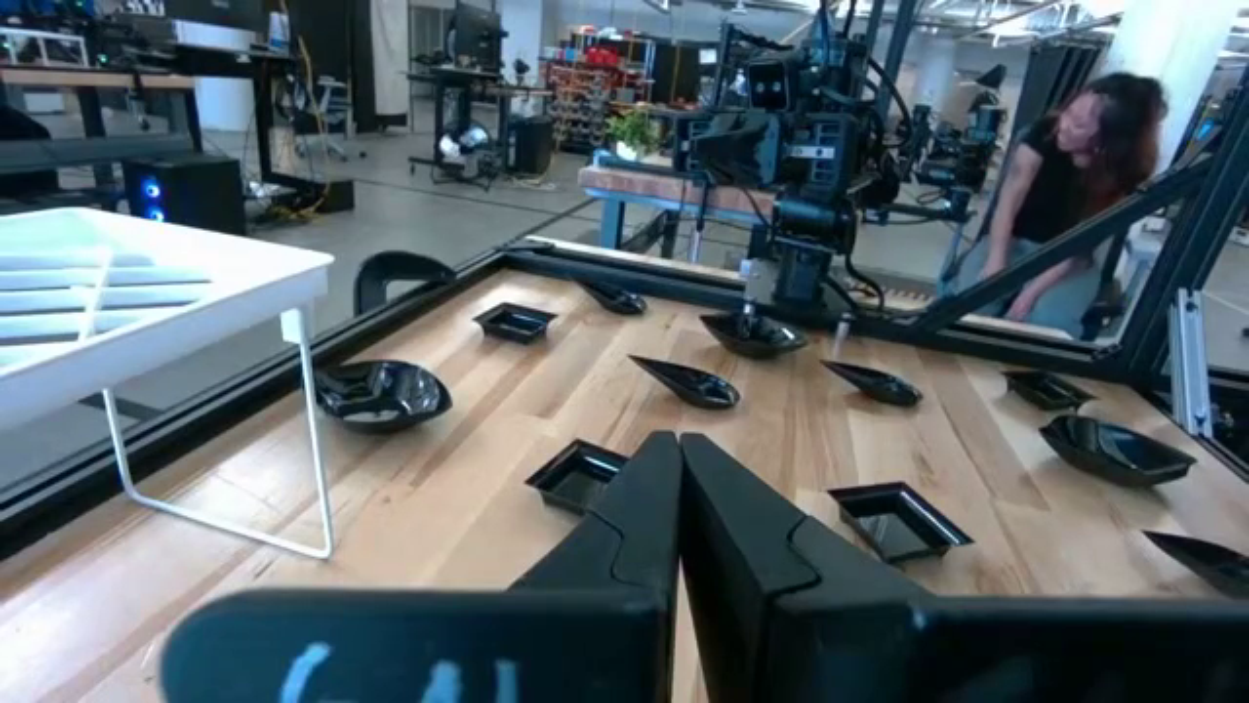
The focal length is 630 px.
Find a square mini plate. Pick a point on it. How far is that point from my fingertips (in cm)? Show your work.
Where the fingertips would meet: pixel (687, 468), depth ≈ 11.0 cm
Square mini plate: pixel (514, 323), depth ≈ 63.3 cm
Ahead = object depth - fingertip depth = 63.3 - 11.0 = 52.3 cm
Right of the fingertips ≈ -12.4 cm
Down from the fingertips ≈ -5.3 cm
Straight-line distance = √(ahead² + right² + down²) = √(52.3² + (-12.4)² + (-5.3)²) = 54.0 cm
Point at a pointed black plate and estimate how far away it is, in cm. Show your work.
Pixel: (699, 389)
Edge pixels: (644, 371), (737, 401)
Apparent size = √((737 - 644)² + (401 - 371)²) = 98 px
Real size ≈ 8.3 cm
Distance from the camera = focal length · real size / apparent size = 630 · 8.3 / 98 = 53.4 cm
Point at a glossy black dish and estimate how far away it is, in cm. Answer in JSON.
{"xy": [1113, 452], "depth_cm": 49.1}
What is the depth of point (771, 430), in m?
0.500
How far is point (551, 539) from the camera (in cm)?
35.1
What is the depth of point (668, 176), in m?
1.821
